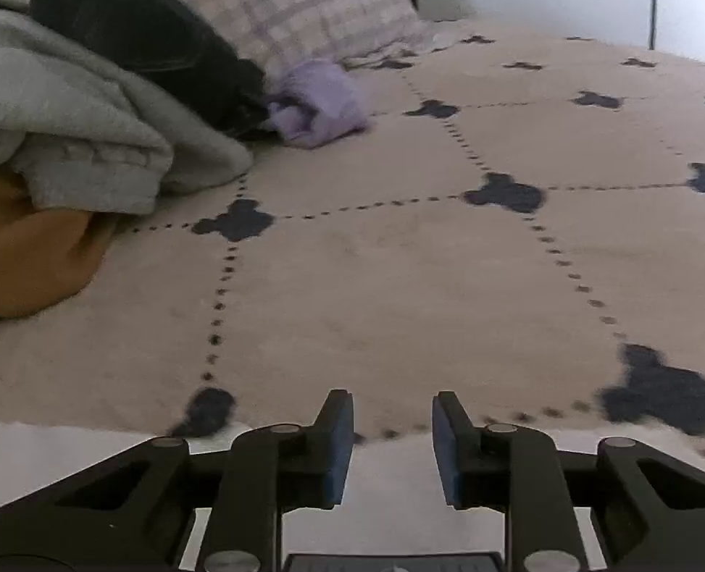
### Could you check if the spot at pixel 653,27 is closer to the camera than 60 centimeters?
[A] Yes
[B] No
[B]

